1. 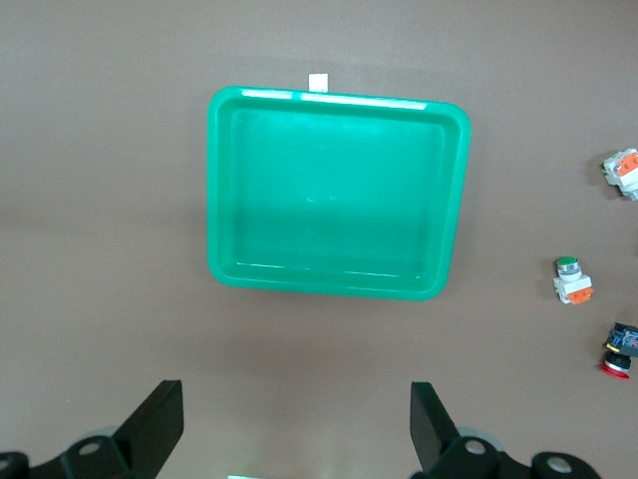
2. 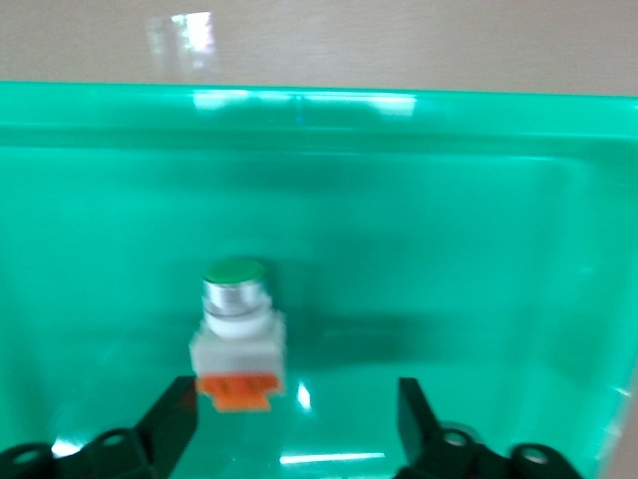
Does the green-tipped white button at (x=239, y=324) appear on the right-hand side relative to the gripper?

No.

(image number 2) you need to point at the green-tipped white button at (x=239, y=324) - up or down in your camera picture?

up

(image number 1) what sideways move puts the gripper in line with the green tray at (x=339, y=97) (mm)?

right by 31

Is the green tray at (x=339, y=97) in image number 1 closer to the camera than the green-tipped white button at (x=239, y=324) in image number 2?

No.

